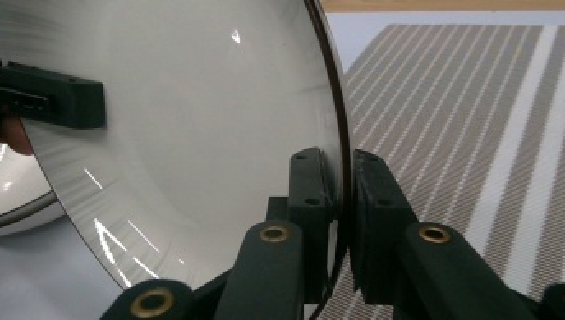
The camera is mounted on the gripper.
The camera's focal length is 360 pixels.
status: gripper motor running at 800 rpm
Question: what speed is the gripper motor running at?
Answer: it's running at 800 rpm.

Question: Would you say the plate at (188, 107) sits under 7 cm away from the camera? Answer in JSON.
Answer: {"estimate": false}

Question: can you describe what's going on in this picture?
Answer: a dark gripper is holding a pale, shiny round dish with a dark rim by its edge. another dark gripper piece shows at the left, with a bit of a second dish behind it. on the right there's a grey and white striped woven mat on a light surface.

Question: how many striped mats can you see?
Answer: there's just one striped mat.

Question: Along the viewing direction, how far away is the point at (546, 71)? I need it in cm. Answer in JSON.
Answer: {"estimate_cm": 26.4}

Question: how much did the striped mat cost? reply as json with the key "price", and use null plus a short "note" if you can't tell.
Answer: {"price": null, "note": "can't tell the price from a photo"}

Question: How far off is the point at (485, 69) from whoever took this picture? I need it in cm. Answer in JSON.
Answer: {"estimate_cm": 28.8}

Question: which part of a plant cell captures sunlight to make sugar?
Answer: the chloroplast captures sunlight to make sugar.

